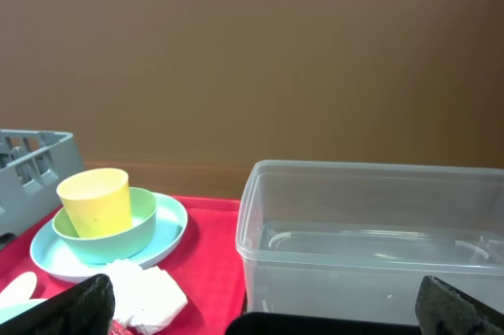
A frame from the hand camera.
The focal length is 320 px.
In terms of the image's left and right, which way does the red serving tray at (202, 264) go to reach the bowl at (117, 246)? left
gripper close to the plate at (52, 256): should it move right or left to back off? right
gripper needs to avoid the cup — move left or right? right
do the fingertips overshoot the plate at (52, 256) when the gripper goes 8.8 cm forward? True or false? false
